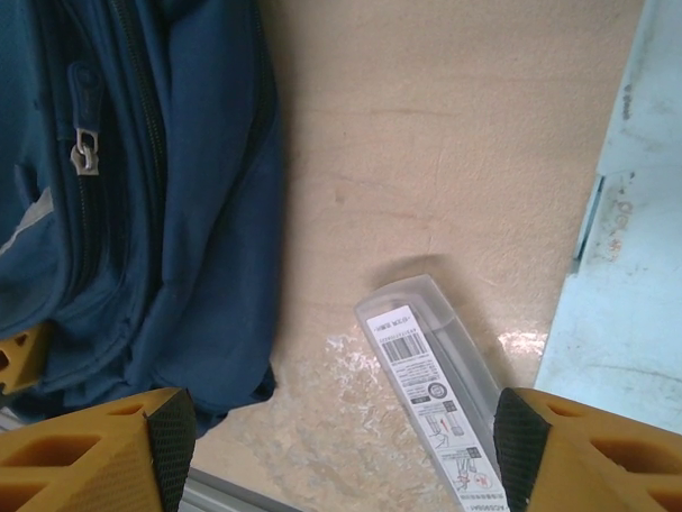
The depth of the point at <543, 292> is 17.1cm.
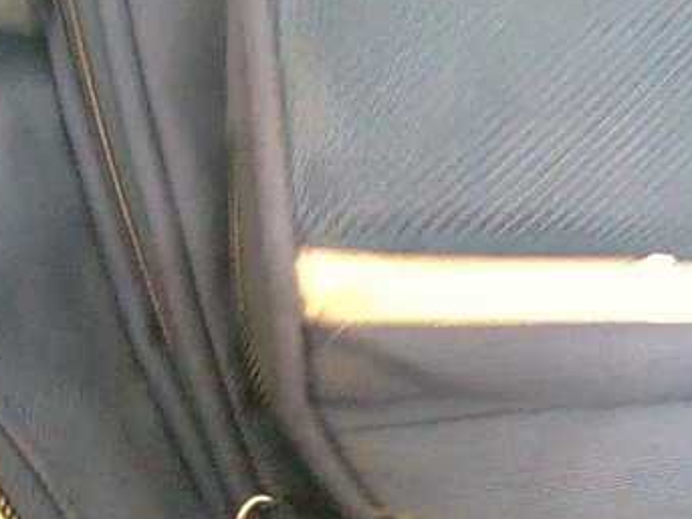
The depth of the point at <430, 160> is 12.9cm.
